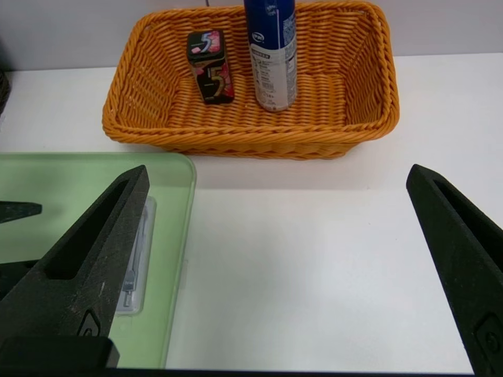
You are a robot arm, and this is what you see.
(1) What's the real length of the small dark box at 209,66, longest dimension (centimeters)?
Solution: 8.7 cm.
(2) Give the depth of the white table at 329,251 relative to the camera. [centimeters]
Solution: That's 34.3 cm.
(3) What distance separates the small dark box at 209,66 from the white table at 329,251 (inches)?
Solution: I get 9.4 in.
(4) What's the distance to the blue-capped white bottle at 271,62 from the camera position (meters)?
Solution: About 0.347 m.
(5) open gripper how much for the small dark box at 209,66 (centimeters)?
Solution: Roughly 4.0 cm.
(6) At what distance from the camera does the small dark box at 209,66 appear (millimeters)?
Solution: It's about 382 mm away.
